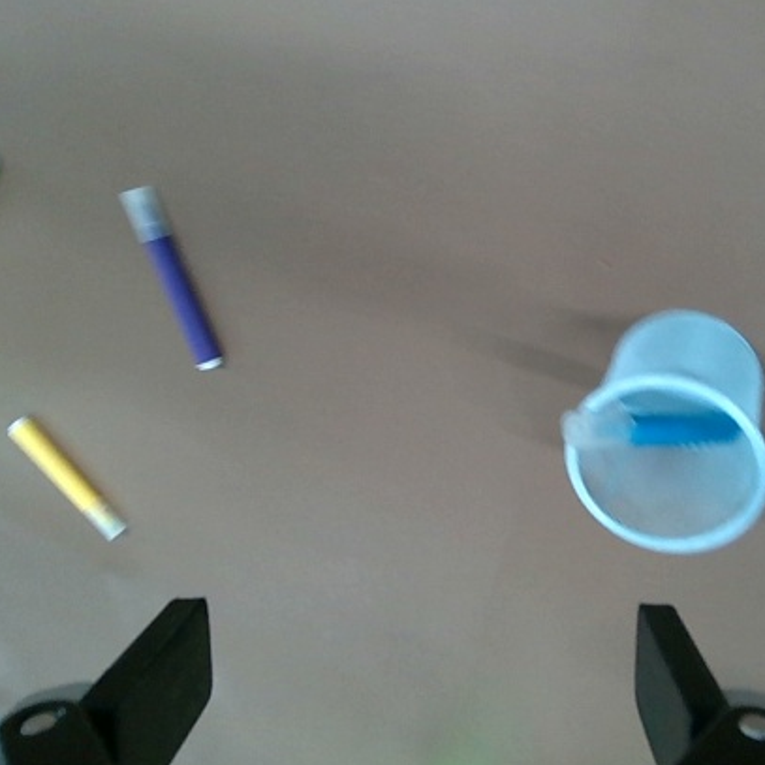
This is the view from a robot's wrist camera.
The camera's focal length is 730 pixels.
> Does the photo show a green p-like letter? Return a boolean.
false
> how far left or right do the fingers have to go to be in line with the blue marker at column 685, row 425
Roughly 0.116 m to the right.
